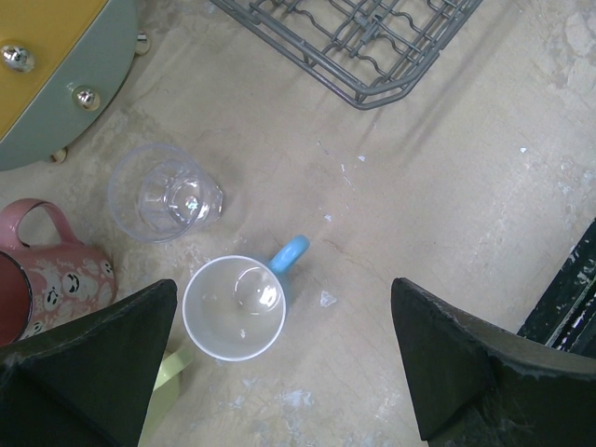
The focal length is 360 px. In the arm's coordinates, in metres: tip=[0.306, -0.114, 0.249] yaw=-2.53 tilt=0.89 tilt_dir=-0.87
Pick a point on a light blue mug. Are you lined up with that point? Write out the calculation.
Light blue mug: at (233, 308)
Where the gripper would land if it went straight down: (318, 262)
Offset right in the picture ~ -0.089 m
Offset up in the picture ~ -0.048 m
Picture right, in the arm's axes = (cos(yaw), sin(yaw)) = (cos(-2.53), sin(-2.53)) = (-0.819, -0.574)
Picture up, in the arm's axes = (-sin(yaw), cos(yaw)) = (0.574, -0.819)
Move = offset right * picture right + offset up * picture up = -0.089 * (-0.819, -0.574) + (-0.048) * (0.574, -0.819) = (0.045, 0.090) m
New position = tip + move = (0.306, -0.114) + (0.045, 0.090) = (0.351, -0.024) m
Length of the move = sqrt(0.045**2 + 0.090**2) = 0.101 m
Lined up (within 0.02 m)? 0.101 >= 0.02, so no
